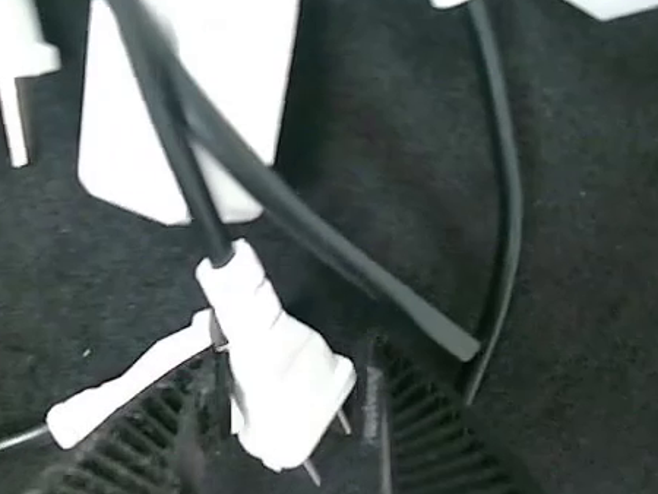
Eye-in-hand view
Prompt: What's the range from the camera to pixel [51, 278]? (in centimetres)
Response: 13.0 cm.

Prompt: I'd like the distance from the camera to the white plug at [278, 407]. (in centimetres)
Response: 12.1 cm.

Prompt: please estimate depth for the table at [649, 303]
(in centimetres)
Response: 13.6 cm.

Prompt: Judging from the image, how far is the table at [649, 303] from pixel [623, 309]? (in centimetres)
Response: 0.5 cm.

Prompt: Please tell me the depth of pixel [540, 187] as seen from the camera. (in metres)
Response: 0.130 m.

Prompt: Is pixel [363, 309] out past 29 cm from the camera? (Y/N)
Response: N.

